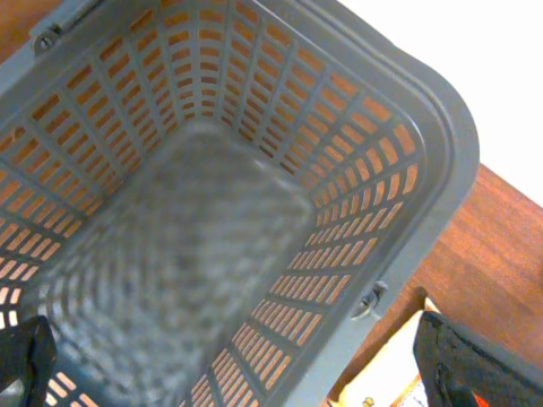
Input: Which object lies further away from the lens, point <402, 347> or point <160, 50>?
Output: point <402, 347>
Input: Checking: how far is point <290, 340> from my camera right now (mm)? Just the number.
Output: 268
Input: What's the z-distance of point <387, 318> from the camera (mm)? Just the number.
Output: 518
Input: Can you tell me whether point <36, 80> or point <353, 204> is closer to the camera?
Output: point <36, 80>
